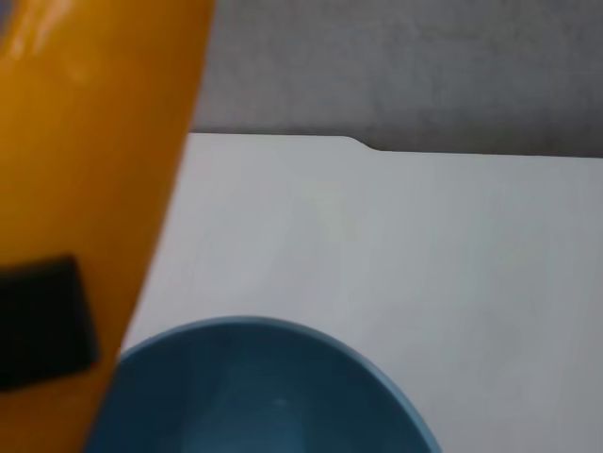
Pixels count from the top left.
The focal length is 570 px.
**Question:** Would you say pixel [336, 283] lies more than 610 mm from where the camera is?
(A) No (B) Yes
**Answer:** A

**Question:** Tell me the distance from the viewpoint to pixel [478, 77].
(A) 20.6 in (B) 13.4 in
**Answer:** A

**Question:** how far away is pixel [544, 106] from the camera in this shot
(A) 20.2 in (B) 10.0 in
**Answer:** A

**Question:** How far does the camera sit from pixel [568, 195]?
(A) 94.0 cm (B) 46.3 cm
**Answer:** B

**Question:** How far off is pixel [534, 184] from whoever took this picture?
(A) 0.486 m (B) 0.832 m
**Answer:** A

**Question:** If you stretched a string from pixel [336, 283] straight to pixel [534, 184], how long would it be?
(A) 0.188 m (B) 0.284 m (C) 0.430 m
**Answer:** A

